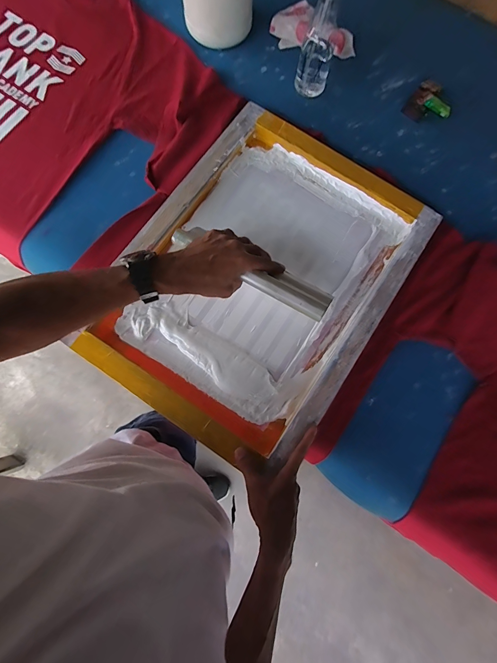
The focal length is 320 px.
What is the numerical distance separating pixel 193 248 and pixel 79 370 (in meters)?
1.267

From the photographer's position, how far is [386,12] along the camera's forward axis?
76.3 cm

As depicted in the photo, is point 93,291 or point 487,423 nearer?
point 93,291

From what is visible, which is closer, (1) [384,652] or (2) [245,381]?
(2) [245,381]

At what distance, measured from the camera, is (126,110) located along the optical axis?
0.681 metres

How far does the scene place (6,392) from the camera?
4.672 feet

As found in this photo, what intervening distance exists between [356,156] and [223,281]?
0.496 metres

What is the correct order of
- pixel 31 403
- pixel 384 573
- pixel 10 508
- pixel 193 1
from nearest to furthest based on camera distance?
pixel 10 508, pixel 193 1, pixel 384 573, pixel 31 403

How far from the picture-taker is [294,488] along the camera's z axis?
0.484 meters

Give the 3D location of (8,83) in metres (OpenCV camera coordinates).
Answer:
(-0.529, -0.547, 0.695)

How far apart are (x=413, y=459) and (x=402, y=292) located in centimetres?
30.5

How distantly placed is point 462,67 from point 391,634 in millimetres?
1918

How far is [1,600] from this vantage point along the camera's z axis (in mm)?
166

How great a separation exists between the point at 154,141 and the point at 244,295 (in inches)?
15.12

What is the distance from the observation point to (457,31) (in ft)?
2.544

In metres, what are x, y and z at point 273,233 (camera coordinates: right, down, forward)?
(0.051, -0.198, 0.639)

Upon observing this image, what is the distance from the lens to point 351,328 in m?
0.574

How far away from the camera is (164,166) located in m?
0.644

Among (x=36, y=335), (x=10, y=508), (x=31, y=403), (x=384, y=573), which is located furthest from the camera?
(x=31, y=403)

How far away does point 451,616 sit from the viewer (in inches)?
53.65

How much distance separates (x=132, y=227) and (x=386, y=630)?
1.731 m

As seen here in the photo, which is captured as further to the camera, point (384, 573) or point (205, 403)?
point (384, 573)

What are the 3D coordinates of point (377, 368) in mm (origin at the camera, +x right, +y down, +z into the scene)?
(241, 68, 587)
